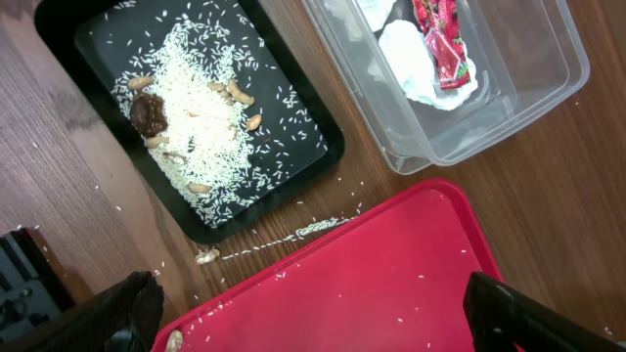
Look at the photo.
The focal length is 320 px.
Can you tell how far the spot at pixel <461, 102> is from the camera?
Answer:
About 0.371 m from the camera.
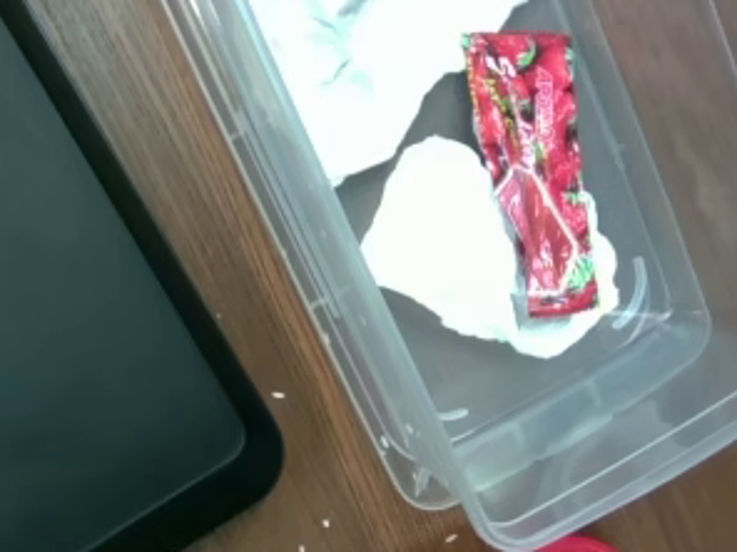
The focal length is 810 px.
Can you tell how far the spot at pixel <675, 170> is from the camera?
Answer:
About 0.414 m from the camera.
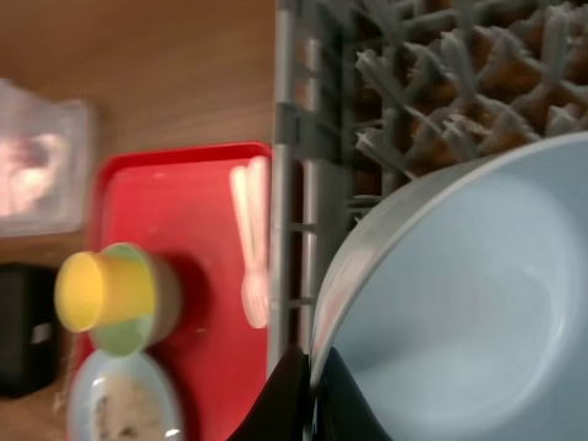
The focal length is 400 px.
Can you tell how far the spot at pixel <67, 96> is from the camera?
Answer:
About 0.601 m from the camera.
